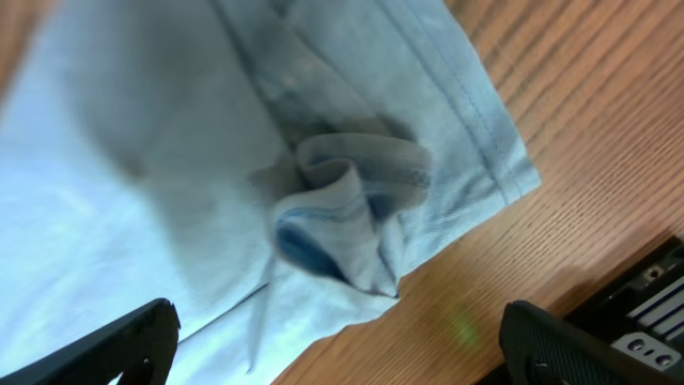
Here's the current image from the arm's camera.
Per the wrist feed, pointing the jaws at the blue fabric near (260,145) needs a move up.
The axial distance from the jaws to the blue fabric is 5.5 cm.
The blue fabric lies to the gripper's left.
